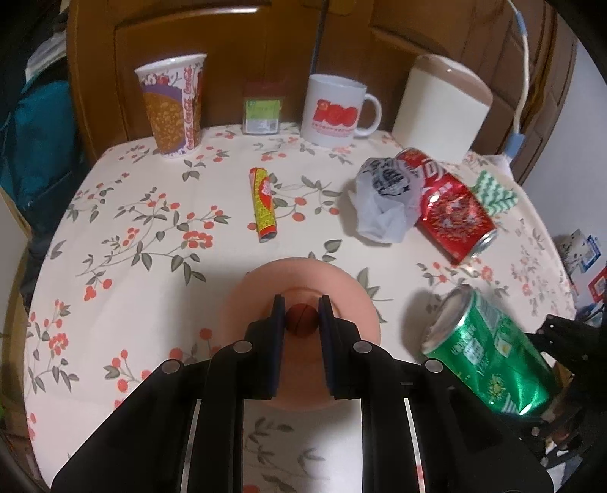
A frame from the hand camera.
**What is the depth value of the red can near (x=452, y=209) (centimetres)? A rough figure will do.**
20

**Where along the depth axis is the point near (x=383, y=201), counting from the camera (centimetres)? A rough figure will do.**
18

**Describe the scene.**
A black gripper reaches over a table with a floral-patterned covering, holding a small reddish ball above a round pinkish item. Cups, drink cans, a yellow tube-shaped packet and other small items are spread around the table. Brown wooden panels stand behind it.

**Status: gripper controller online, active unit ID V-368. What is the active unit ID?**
The active unit ID is V-368.

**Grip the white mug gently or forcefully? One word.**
Gently

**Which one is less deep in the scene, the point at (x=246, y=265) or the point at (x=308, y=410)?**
point at (x=308, y=410)

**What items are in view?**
There is a paper cup, a white mug, a red can, a green can, a yellow tube-shaped packet, a crumpled white item, a white container, a small reddish ball and a round pinkish item.

